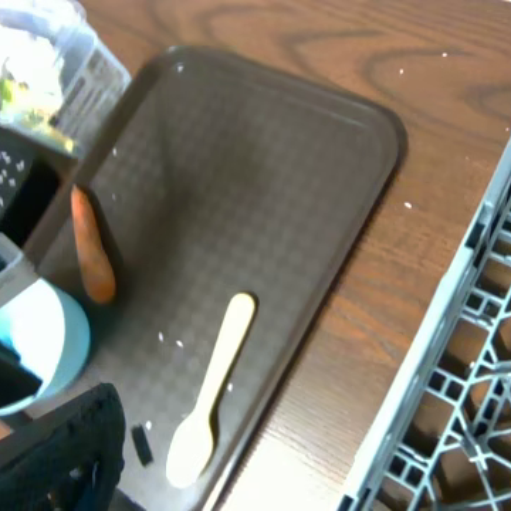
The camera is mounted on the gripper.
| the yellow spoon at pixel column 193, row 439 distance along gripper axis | 20.5 centimetres |
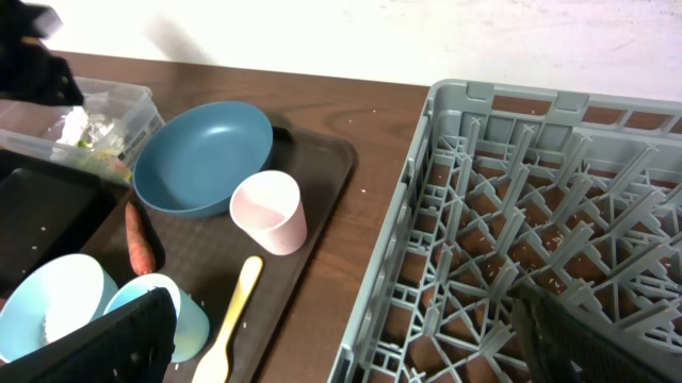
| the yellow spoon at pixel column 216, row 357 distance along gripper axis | 17.7 centimetres |
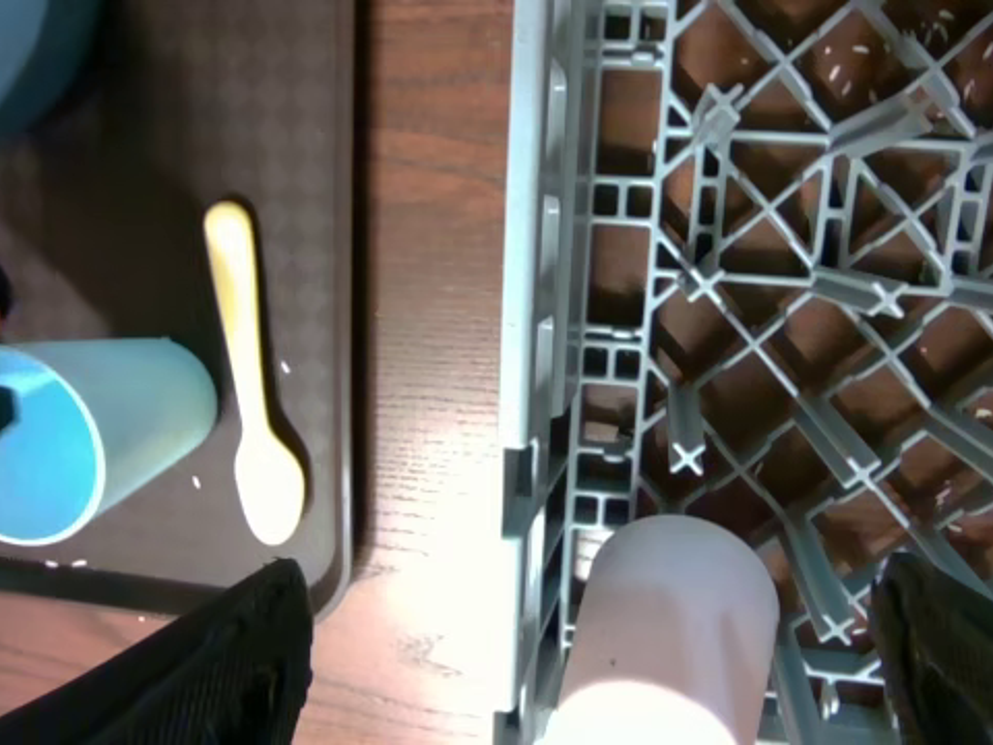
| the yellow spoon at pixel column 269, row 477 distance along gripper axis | 19.8 centimetres |
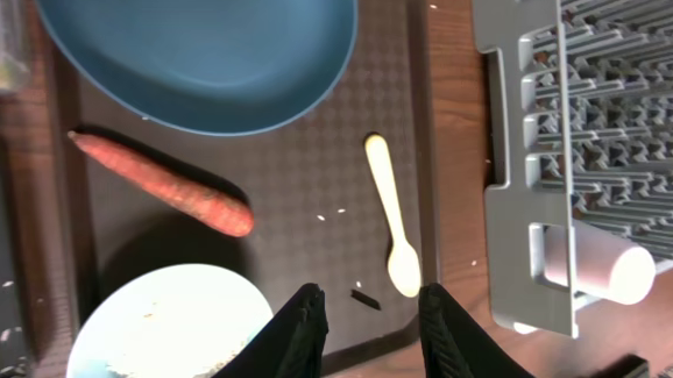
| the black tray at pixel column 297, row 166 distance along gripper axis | 22.1 centimetres |
